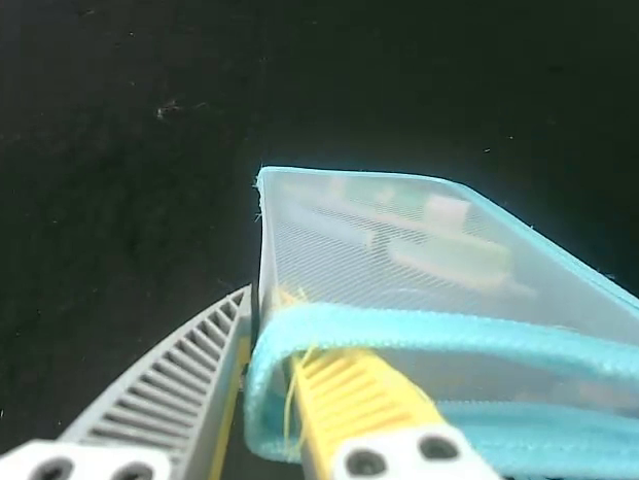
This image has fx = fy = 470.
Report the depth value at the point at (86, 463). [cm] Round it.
about 7 cm
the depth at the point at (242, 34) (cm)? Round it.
about 40 cm
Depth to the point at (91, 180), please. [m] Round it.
about 0.33 m
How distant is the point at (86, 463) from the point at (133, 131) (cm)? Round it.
about 32 cm
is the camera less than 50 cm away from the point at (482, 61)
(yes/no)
yes
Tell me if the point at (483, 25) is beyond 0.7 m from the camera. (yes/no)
no
